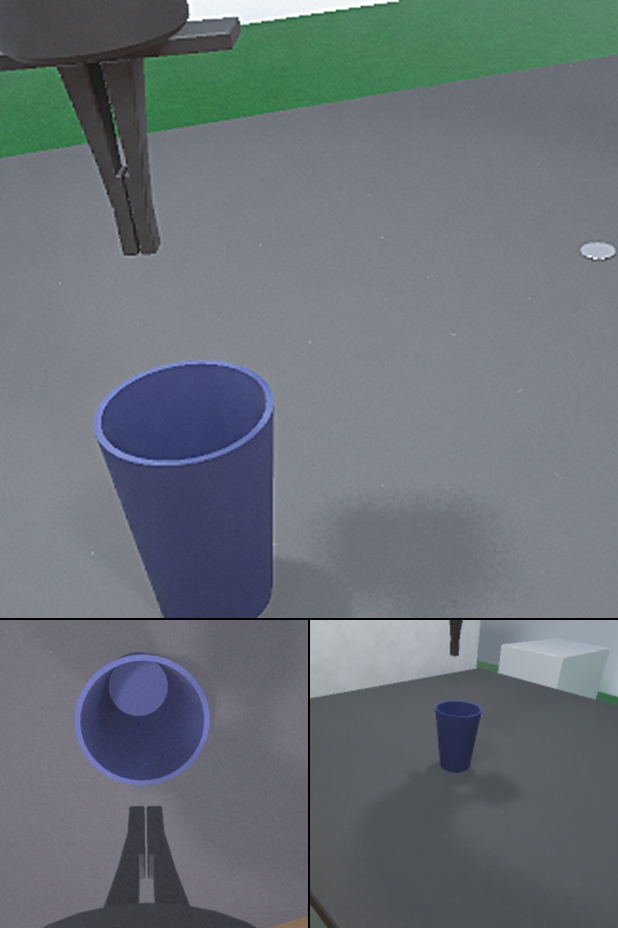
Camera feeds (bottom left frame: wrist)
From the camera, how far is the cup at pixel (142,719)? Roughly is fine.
12 inches

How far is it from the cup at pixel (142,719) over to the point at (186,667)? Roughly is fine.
2 inches

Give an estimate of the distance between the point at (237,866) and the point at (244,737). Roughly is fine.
5 inches

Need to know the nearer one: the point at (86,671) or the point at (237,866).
the point at (86,671)

